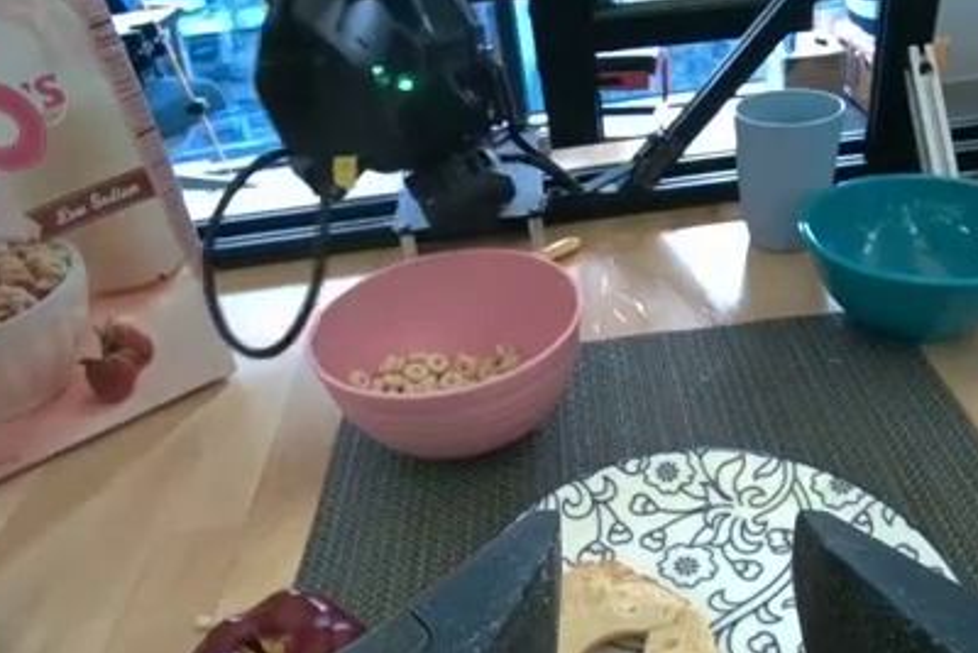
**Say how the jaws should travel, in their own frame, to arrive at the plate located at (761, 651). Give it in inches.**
You'd move 2.1 inches to the right, 5.9 inches down and 6.7 inches forward.

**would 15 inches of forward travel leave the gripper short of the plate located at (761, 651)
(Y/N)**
N

